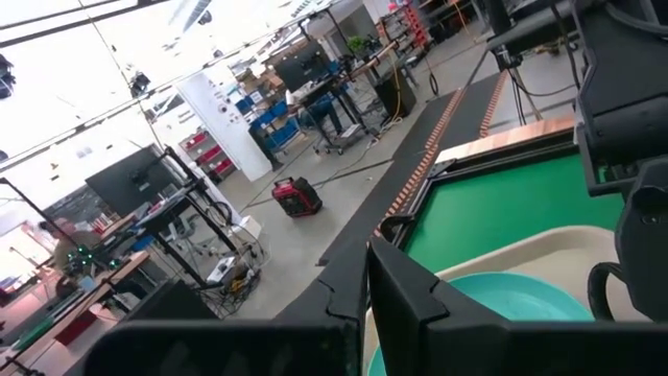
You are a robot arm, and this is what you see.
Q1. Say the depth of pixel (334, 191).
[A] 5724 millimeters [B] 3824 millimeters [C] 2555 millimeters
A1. [B] 3824 millimeters

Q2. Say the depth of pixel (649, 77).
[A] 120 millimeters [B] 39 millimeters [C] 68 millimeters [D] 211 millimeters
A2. [D] 211 millimeters

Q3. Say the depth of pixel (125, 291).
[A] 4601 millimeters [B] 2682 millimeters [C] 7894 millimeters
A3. [B] 2682 millimeters

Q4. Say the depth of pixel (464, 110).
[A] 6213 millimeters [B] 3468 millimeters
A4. [B] 3468 millimeters

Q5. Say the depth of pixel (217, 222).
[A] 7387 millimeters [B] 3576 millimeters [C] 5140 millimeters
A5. [B] 3576 millimeters

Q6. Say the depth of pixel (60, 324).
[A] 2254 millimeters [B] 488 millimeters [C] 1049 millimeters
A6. [A] 2254 millimeters

